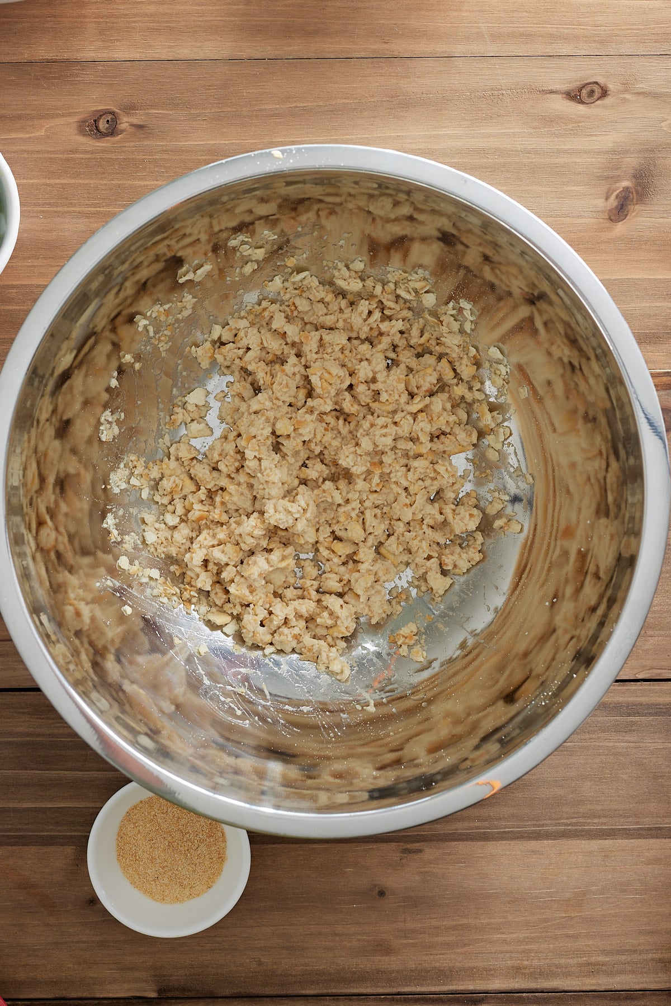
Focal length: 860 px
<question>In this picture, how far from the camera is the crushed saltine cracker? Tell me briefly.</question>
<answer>41.4cm.</answer>
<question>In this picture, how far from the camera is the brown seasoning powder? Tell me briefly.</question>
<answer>42.7cm.</answer>
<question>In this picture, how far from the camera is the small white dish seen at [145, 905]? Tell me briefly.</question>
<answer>42.1cm.</answer>
